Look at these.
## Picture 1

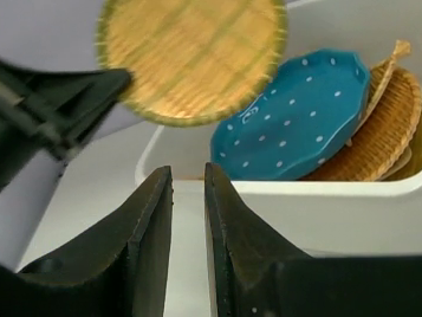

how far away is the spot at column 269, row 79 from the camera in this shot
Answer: About 38.3 centimetres
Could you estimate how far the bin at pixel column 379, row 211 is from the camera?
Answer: About 36.1 centimetres
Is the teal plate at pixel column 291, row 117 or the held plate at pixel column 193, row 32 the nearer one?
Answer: The held plate
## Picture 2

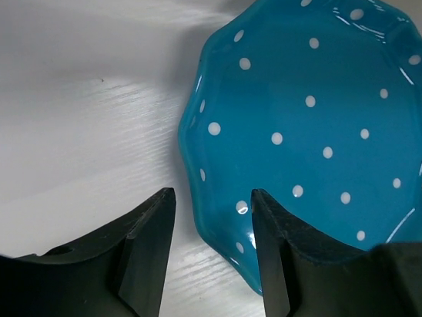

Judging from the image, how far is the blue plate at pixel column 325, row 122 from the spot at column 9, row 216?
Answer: About 18.7 centimetres
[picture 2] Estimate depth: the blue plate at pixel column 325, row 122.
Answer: About 19.3 centimetres
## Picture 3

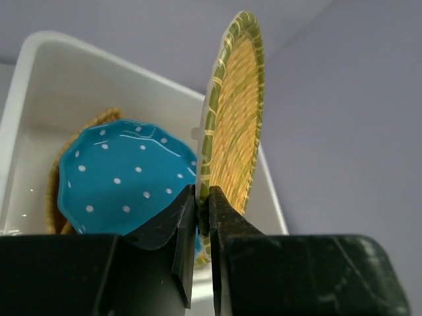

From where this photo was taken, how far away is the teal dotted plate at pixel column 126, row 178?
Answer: About 30.8 centimetres
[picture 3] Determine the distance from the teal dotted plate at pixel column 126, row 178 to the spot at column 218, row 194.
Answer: About 21.2 centimetres
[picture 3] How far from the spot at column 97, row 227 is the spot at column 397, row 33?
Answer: About 63.4 centimetres
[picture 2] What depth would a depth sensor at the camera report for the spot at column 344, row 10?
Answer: About 18.9 centimetres
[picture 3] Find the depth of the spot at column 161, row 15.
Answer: About 44.4 centimetres
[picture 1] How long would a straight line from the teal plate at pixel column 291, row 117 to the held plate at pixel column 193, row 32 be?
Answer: About 15.0 centimetres
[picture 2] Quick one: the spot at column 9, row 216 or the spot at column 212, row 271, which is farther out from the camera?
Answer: The spot at column 212, row 271
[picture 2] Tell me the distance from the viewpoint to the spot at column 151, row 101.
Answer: About 17.2 centimetres
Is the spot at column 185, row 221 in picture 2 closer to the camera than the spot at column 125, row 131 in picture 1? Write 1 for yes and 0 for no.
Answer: 1
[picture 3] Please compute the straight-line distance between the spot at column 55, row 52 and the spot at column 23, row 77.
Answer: About 6.3 centimetres
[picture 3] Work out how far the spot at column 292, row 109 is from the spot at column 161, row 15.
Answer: About 38.7 centimetres
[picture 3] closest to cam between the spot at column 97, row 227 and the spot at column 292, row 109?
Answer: The spot at column 97, row 227
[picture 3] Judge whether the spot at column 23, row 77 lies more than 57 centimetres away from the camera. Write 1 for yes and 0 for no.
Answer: 0
